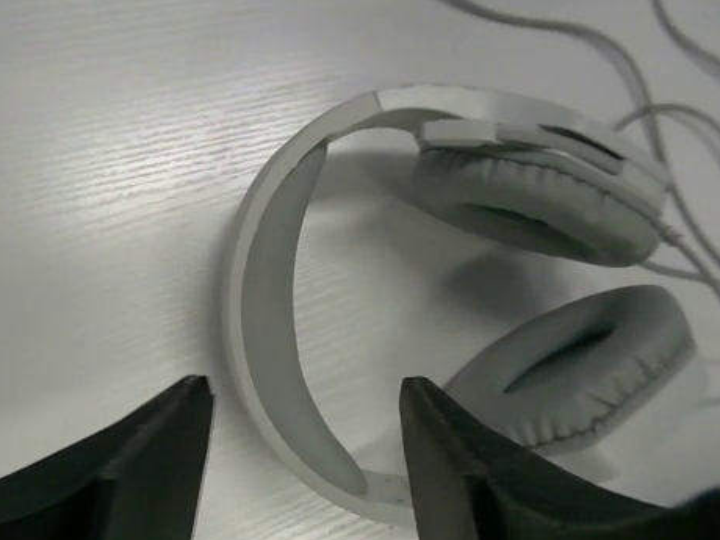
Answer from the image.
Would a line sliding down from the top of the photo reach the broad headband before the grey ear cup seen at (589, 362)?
yes
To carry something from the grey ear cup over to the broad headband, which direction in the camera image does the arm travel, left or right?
left
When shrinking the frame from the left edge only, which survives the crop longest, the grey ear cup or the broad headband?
the grey ear cup
